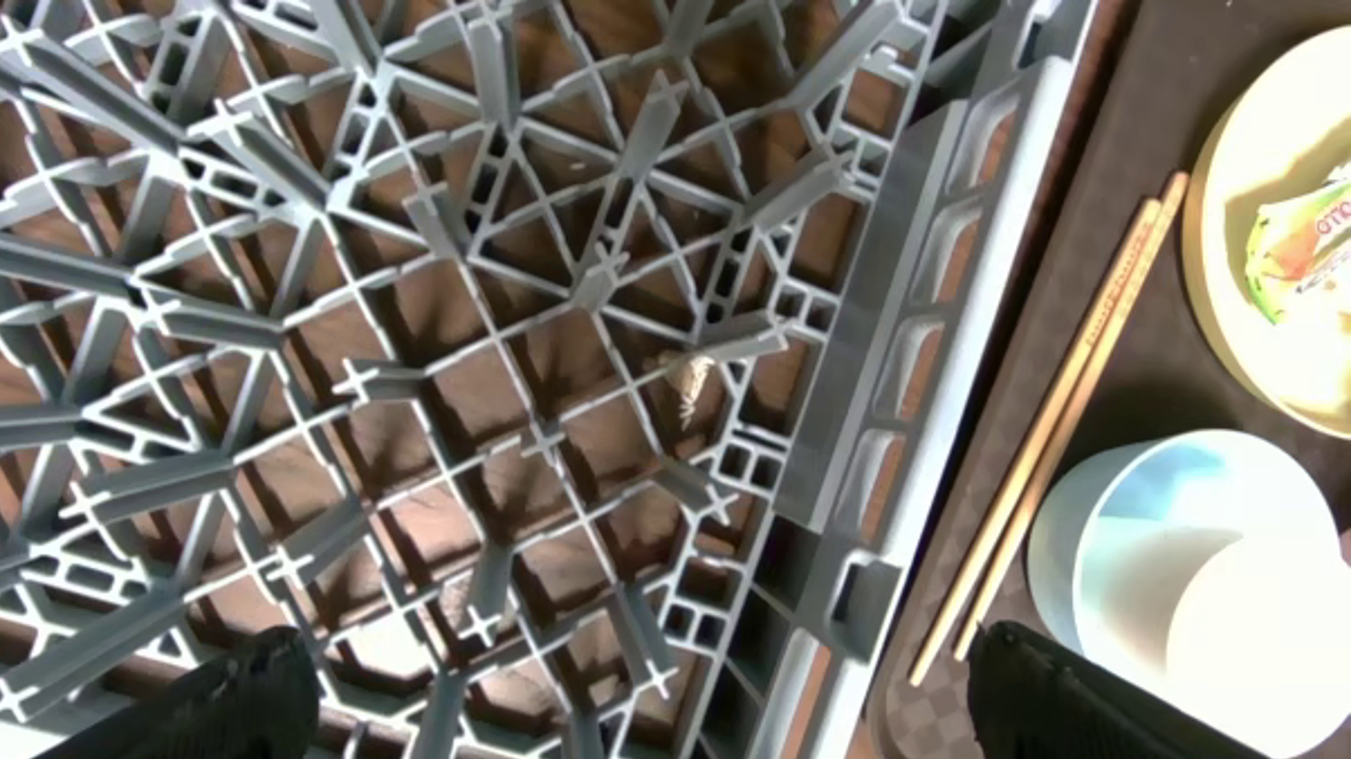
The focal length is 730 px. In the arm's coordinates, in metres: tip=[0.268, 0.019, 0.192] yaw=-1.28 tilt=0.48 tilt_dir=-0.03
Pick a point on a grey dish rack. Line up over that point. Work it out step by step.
Grey dish rack: pixel (829, 474)
Spot straight below the gripper: (553, 485)
Error right in the image ~ 0.095 m
Error up in the image ~ 0.009 m
Image right, in the arm's axes = (cos(yaw), sin(yaw)) = (cos(-1.28), sin(-1.28)) = (0.287, -0.958)
Image up, in the arm's axes = (-sin(yaw), cos(yaw)) = (0.958, 0.287)
Move = error right * image right + error up * image up = 0.095 * (0.287, -0.958) + 0.009 * (0.958, 0.287) = (0.036, -0.088) m
Goal = tip + move = (0.268, 0.019) + (0.036, -0.088) = (0.304, -0.069) m
Distance to move = sqrt(0.036**2 + (-0.088)**2) = 0.095 m
Already lined up (within 0.02 m)? 0.095 >= 0.02, so no
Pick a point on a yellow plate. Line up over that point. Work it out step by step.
Yellow plate: pixel (1278, 144)
Spot straight below the gripper: (553, 485)
Error right in the image ~ 0.323 m
Error up in the image ~ 0.154 m
Image right, in the arm's axes = (cos(yaw), sin(yaw)) = (cos(-1.28), sin(-1.28)) = (0.287, -0.958)
Image up, in the arm's axes = (-sin(yaw), cos(yaw)) = (0.958, 0.287)
Move = error right * image right + error up * image up = 0.323 * (0.287, -0.958) + 0.154 * (0.958, 0.287) = (0.240, -0.265) m
Goal = tip + move = (0.268, 0.019) + (0.240, -0.265) = (0.508, -0.246) m
Distance to move = sqrt(0.240**2 + (-0.265)**2) = 0.358 m
Already lined up (within 0.02 m)? 0.358 >= 0.02, so no
